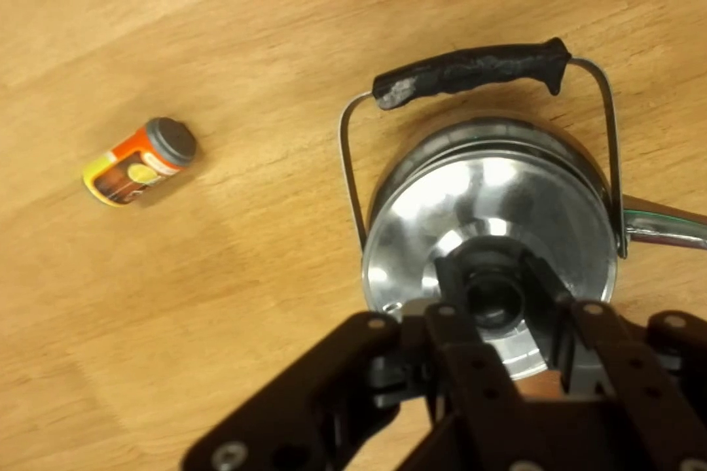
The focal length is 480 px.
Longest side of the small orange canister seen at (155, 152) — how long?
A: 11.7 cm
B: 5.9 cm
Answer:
B
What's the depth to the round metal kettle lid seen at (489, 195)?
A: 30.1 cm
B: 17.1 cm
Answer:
B
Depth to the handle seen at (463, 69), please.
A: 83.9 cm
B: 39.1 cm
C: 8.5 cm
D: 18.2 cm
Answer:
D
